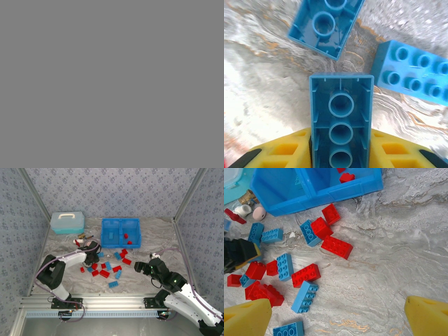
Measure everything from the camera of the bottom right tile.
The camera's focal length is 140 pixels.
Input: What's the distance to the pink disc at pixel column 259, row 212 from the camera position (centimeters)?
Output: around 45.1 cm
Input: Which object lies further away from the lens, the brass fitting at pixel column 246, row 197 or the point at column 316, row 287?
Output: the brass fitting at pixel column 246, row 197
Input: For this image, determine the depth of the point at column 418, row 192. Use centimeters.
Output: around 26.9 cm
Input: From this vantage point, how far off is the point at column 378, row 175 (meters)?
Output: around 0.248 m
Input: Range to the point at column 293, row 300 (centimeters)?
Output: around 31.8 cm
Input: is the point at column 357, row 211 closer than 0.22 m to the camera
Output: no
